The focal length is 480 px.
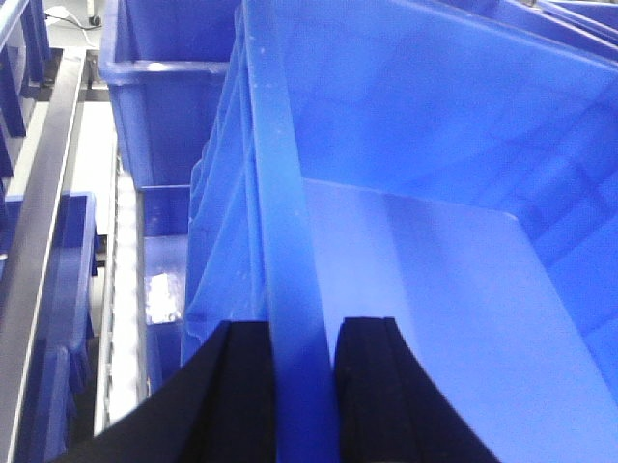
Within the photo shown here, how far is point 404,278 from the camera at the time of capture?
0.37m

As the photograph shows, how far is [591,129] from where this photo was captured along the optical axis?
38.3 centimetres

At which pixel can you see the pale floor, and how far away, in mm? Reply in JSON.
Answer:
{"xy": [426, 289], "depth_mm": 374}

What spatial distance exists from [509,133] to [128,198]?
42.8 cm

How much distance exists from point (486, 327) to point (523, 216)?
12.1 centimetres

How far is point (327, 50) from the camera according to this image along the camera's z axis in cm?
27.7

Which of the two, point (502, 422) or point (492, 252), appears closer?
point (502, 422)

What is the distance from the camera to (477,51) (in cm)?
29.3

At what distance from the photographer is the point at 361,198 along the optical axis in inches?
14.73

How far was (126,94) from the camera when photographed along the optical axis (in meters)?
0.46

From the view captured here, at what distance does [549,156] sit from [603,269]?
0.10 metres

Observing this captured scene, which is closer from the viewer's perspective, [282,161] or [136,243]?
[282,161]

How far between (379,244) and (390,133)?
3.72 inches

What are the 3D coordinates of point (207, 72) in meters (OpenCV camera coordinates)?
(-0.087, -0.132, 0.459)

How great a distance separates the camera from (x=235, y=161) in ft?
0.82

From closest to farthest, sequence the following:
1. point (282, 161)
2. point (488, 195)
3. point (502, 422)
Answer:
1. point (282, 161)
2. point (502, 422)
3. point (488, 195)

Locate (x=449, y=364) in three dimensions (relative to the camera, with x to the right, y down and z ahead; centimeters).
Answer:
(10.5, 10.7, 33.0)

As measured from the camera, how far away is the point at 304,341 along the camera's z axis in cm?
10.3
